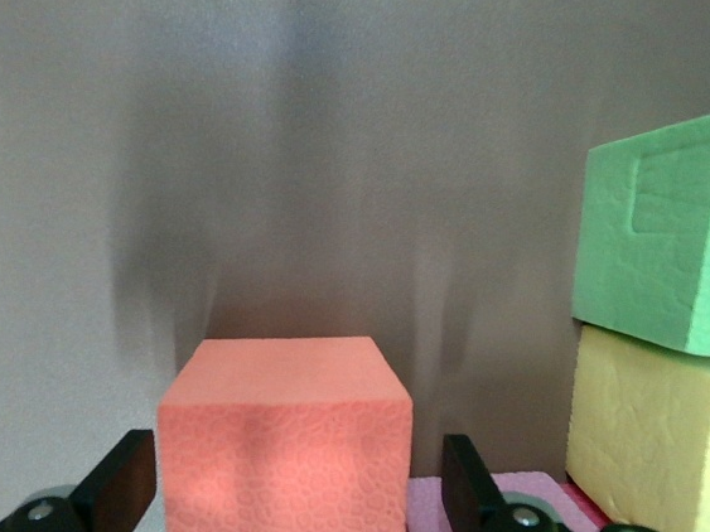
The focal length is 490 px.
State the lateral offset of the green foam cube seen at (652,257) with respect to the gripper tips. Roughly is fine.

4 in right

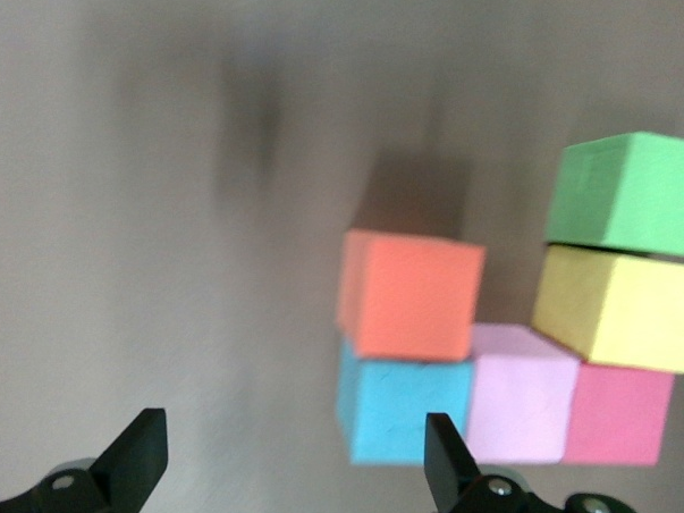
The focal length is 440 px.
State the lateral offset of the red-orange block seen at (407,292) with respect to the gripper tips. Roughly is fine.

2 in right

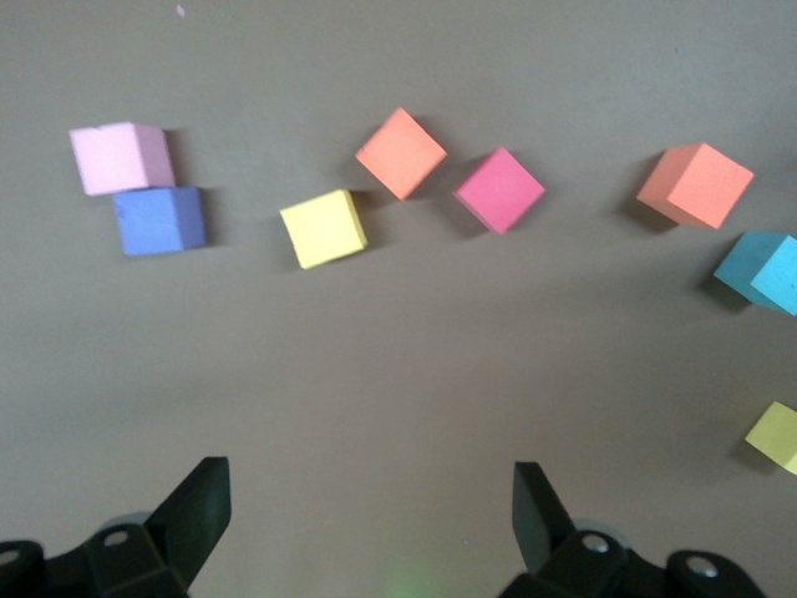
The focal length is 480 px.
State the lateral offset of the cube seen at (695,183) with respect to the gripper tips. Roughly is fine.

11 in right

